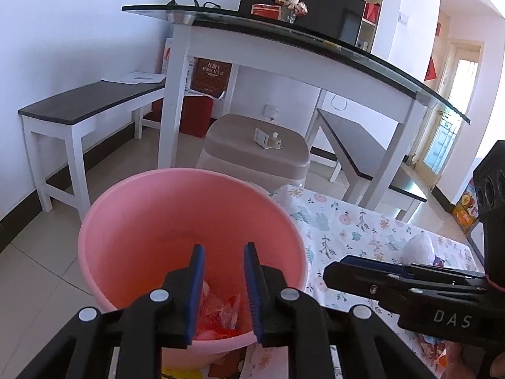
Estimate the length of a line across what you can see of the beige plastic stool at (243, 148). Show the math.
True size ≈ 25.5 cm
Opposite edges: (205, 136), (308, 169)
Apparent size = sqrt((308 - 205)^2 + (169 - 136)^2) = 108 px
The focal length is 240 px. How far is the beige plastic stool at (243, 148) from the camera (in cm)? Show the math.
Depth = focal length * true size / apparent size = 240 * 25.5 / 108 = 56.7 cm
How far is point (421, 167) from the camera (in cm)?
238.0
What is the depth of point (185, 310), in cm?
7.5
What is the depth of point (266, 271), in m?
0.097
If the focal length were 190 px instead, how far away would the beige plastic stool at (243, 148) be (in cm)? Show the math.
Depth = focal length * true size / apparent size = 190 * 25.5 / 108 = 44.9 cm
